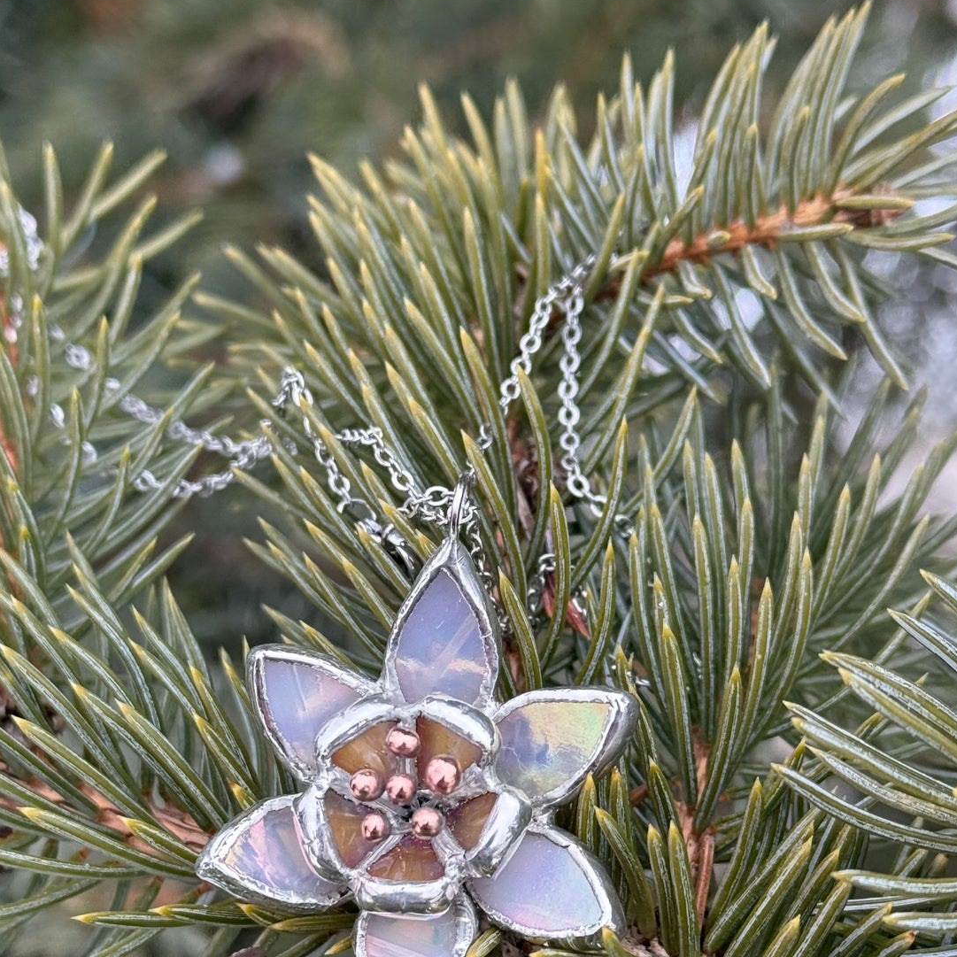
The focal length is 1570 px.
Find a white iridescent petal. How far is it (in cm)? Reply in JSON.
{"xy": [443, 636], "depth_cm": 15.2}
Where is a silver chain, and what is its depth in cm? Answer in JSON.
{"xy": [368, 437], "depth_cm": 16.0}
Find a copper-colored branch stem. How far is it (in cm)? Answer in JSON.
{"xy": [762, 235], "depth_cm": 17.5}
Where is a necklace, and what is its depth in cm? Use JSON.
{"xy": [429, 758], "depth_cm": 15.2}
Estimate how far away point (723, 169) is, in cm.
17.5
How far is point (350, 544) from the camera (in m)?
0.16
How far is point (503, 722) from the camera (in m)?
0.15
